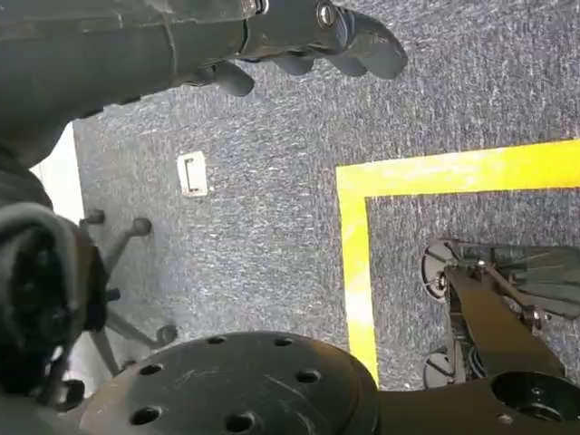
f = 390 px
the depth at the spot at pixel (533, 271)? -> ~51.0 centimeters
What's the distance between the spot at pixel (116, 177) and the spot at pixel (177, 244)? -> ~40.7 centimeters
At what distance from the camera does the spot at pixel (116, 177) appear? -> ~137.0 centimeters
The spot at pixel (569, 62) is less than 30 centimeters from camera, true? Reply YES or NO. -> NO
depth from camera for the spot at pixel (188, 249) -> ~112.0 centimeters
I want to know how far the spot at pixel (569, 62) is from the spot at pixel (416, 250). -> ~34.2 centimeters
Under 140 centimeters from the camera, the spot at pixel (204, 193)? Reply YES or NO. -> YES
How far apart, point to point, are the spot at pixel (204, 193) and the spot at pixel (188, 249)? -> ~18.2 centimeters
